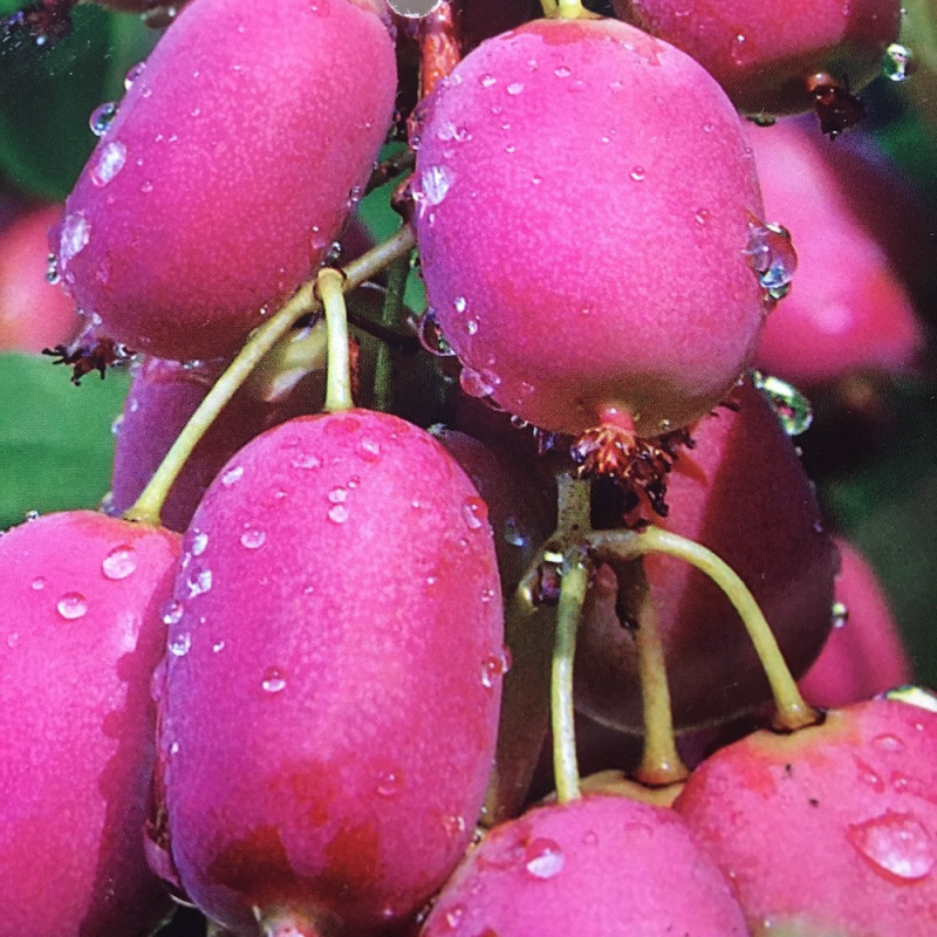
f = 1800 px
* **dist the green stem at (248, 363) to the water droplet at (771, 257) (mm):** 37
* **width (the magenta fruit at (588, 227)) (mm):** 22
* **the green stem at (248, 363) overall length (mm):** 29
